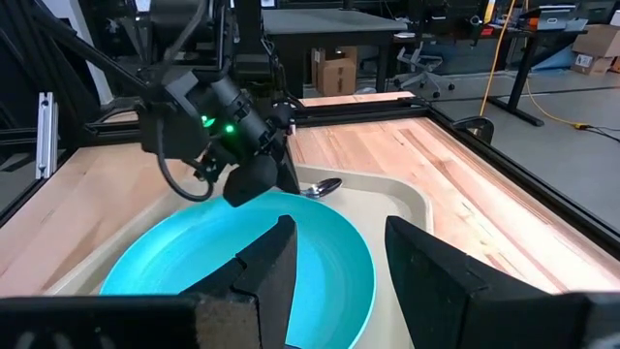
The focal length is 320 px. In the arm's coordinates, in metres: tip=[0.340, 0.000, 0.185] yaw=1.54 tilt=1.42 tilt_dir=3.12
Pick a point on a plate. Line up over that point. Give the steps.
Plate: pixel (203, 247)
Going straight down, the gripper lands: below the image
Error right in the image: about -0.142 m
Error up in the image: about 0.185 m
Image right, in the arm's axes = (cos(yaw), sin(yaw)) = (cos(1.54), sin(1.54)) = (0.031, 1.000)
Image up, in the arm's axes = (-sin(yaw), cos(yaw)) = (-1.000, 0.031)
Move = error right * image right + error up * image up = -0.142 * (0.031, 1.000) + 0.185 * (-1.000, 0.031) = (-0.189, -0.136) m
New position = tip + move = (0.340, 0.000) + (-0.189, -0.136) = (0.151, -0.136) m
Length of the move = sqrt((-0.189)^2 + (-0.136)^2) = 0.233 m
Lined up before moving (within 0.02 m)? 0.233 >= 0.02, so no
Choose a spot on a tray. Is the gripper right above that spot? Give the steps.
Tray: pixel (407, 207)
Going straight down, the gripper lands: below the image
Error right in the image: about 0.107 m
Error up in the image: about 0.262 m
Image right, in the arm's axes = (cos(yaw), sin(yaw)) = (cos(1.54), sin(1.54)) = (0.031, 1.000)
Image up, in the arm's axes = (-sin(yaw), cos(yaw)) = (-1.000, 0.031)
Move = error right * image right + error up * image up = 0.107 * (0.031, 1.000) + 0.262 * (-1.000, 0.031) = (-0.259, 0.115) m
New position = tip + move = (0.340, 0.000) + (-0.259, 0.115) = (0.081, 0.115) m
Length of the move = sqrt((-0.259)^2 + 0.115^2) = 0.283 m
Lined up (within 0.02 m)? 0.283 >= 0.02, so no
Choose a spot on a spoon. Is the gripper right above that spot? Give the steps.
Spoon: pixel (323, 188)
Going straight down, the gripper lands: below the image
Error right in the image: about -0.005 m
Error up in the image: about 0.293 m
Image right, in the arm's axes = (cos(yaw), sin(yaw)) = (cos(1.54), sin(1.54)) = (0.031, 1.000)
Image up, in the arm's axes = (-sin(yaw), cos(yaw)) = (-1.000, 0.031)
Move = error right * image right + error up * image up = -0.005 * (0.031, 1.000) + 0.293 * (-1.000, 0.031) = (-0.293, 0.004) m
New position = tip + move = (0.340, 0.000) + (-0.293, 0.004) = (0.047, 0.004) m
Length of the move = sqrt((-0.293)^2 + 0.004^2) = 0.293 m
Lined up (within 0.02 m)? 0.293 >= 0.02, so no
